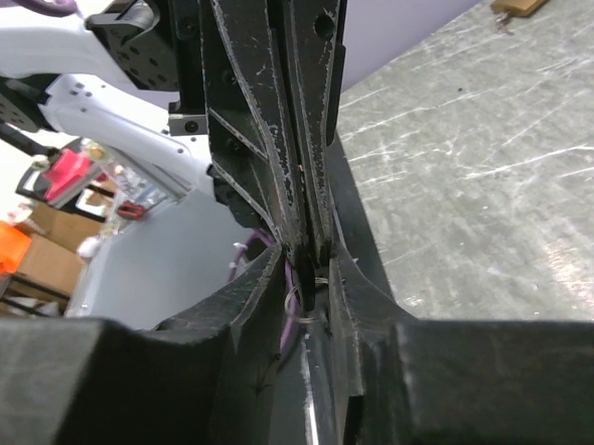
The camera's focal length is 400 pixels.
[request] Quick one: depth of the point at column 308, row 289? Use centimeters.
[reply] 13.7 centimeters
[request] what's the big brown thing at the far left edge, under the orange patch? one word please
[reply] box
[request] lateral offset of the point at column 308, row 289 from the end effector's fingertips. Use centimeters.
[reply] 0.1 centimeters to the right
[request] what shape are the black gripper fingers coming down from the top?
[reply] long and tapered, narrowing downward
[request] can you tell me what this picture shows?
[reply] a close-up from a robot's wrist camera, with a black gripper over a scuffed grey surface and a white robot arm and some blurry clutter off to the left.
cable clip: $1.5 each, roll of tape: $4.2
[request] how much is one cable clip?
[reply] a cable clip costs $1.5.
